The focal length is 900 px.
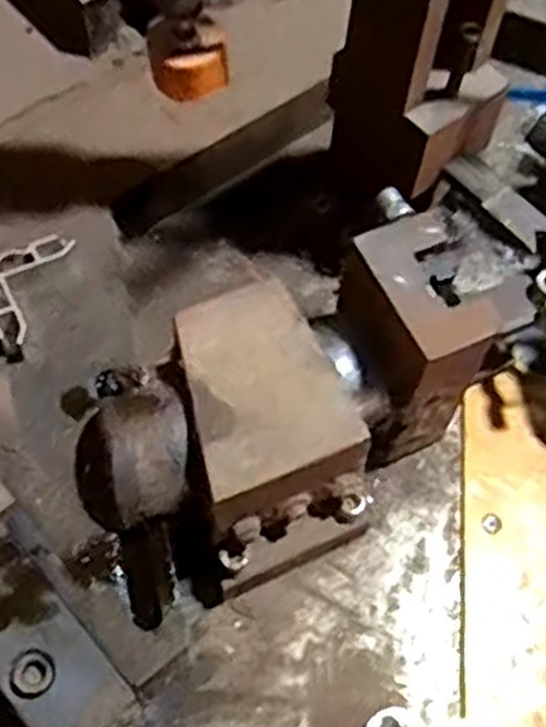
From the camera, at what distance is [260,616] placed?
48.4 cm

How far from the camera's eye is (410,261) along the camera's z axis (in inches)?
17.88

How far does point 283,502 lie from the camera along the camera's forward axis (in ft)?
1.501

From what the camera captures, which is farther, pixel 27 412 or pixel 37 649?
pixel 27 412

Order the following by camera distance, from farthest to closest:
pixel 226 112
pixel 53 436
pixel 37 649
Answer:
pixel 226 112
pixel 53 436
pixel 37 649

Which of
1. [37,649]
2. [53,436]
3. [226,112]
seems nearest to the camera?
[37,649]

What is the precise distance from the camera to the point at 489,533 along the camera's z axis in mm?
511

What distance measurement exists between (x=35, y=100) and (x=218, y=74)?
230mm

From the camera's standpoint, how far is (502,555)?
1.654 ft

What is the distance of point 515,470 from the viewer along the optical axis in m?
0.531

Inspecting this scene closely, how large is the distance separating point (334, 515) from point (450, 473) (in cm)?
8.7

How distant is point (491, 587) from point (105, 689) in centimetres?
21.4

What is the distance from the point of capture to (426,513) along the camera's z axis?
51.8 centimetres

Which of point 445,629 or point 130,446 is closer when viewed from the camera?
point 130,446

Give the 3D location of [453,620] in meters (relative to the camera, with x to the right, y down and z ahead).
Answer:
(0.099, 0.141, 0.488)

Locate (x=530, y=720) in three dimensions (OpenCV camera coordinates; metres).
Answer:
(0.134, 0.187, 0.461)

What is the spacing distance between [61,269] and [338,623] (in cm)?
25.4

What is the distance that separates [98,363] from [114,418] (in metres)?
0.064

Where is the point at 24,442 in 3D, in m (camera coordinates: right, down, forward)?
(-0.128, 0.041, 0.475)

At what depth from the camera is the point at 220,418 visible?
17.24 inches

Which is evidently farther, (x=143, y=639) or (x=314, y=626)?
(x=314, y=626)

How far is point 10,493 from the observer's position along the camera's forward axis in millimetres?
461

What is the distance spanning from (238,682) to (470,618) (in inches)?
5.13
